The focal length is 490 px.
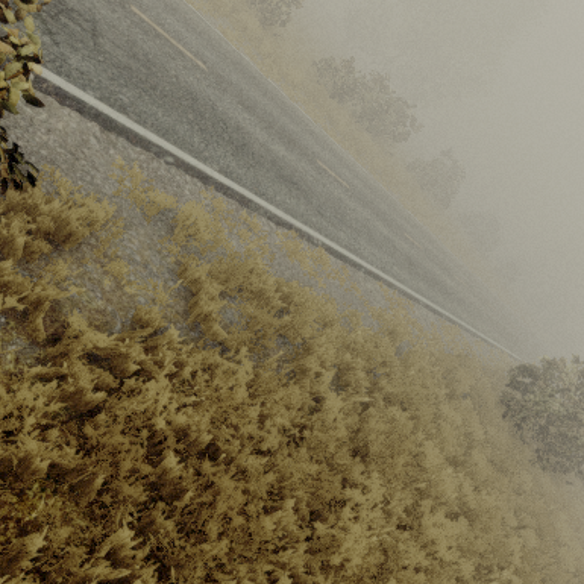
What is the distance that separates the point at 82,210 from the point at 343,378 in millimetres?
4430

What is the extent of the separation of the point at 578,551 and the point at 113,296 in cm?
1288

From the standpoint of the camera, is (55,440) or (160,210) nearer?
(55,440)

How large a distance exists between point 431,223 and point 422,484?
941 inches

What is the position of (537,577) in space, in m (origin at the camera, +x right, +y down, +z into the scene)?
(4.44, 5.17, 7.83)

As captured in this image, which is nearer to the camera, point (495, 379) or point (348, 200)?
point (348, 200)

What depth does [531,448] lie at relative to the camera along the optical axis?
14537 millimetres

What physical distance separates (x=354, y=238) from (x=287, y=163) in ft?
8.26

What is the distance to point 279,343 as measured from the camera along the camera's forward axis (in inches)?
278

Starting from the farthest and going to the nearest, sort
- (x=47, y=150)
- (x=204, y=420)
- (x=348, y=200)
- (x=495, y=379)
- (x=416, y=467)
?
(x=495, y=379) > (x=348, y=200) > (x=416, y=467) > (x=47, y=150) > (x=204, y=420)

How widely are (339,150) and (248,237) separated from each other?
11.0 m

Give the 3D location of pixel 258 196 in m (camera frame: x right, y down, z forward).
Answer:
(-0.54, -1.72, 9.33)

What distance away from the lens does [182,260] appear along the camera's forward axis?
6405mm

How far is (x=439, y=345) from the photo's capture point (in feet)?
45.1

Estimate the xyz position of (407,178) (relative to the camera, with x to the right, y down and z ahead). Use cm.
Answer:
(750, -715, 3087)

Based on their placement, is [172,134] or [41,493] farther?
[172,134]

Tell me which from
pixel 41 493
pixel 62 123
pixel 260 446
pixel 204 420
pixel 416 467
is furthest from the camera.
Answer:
pixel 416 467

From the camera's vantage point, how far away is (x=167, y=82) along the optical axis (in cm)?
894

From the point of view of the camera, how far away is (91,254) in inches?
209

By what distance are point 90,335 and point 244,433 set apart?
1.77 metres

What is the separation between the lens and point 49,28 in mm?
7019

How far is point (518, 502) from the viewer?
1079cm

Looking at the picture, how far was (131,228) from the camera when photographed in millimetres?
6082
